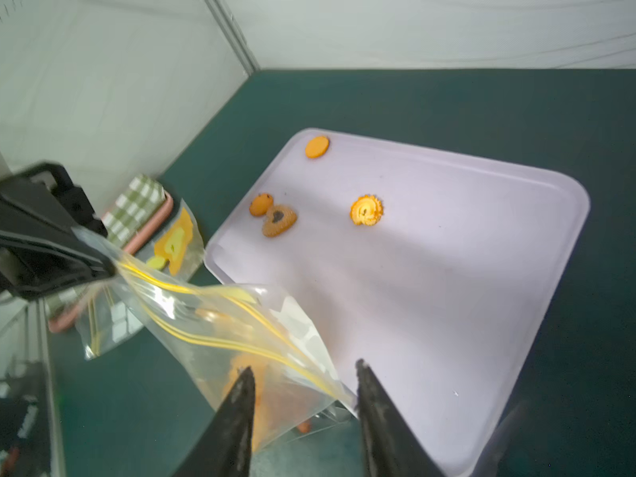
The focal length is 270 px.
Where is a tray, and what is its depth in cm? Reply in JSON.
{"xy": [424, 293], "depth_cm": 25.0}
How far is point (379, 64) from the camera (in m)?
0.493
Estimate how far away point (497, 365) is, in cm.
20.2
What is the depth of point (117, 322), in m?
0.420
